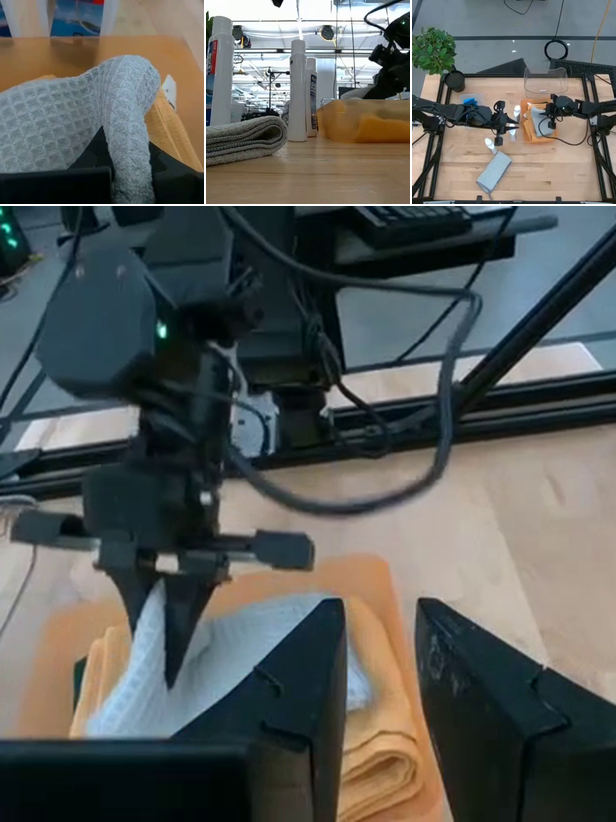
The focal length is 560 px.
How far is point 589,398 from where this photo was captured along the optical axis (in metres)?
0.584

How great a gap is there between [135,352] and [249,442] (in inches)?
13.48

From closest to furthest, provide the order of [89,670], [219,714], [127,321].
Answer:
1. [219,714]
2. [127,321]
3. [89,670]

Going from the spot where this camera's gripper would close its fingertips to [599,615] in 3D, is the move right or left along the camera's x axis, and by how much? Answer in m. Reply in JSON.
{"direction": "right", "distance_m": 0.205}

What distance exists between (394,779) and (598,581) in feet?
0.762

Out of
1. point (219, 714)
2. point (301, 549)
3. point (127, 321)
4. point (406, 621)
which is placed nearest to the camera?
point (219, 714)

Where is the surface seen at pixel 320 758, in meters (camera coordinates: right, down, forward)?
(0.001, 0.028, 0.063)

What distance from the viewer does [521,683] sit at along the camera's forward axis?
69 millimetres

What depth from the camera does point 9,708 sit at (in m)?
0.432

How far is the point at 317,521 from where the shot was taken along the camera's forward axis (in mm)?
531

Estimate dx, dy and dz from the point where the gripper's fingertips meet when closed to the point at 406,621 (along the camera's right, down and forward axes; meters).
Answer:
(0.063, 0.063, 0.320)

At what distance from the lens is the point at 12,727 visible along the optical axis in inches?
16.44

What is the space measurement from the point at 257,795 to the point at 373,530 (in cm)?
47.7

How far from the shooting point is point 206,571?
1.060 ft

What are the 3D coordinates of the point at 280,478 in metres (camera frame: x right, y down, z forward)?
(-0.029, -0.037, 0.586)

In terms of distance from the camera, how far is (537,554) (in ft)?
1.498

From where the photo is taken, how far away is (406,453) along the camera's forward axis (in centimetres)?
58.4

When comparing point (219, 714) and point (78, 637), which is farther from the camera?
point (78, 637)

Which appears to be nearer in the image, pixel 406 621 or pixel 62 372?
pixel 62 372

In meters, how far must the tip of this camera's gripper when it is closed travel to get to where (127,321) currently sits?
0.221

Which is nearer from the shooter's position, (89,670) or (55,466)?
(89,670)

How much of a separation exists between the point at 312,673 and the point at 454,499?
470mm

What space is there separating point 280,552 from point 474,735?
0.815 ft

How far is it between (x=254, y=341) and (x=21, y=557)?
31.7 cm

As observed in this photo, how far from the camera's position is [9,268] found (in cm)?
402.5

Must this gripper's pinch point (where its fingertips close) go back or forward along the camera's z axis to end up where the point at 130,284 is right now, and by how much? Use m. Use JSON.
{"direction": "forward", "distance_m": 0.166}

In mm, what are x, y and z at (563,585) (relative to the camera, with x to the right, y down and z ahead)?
(203, 56, 431)
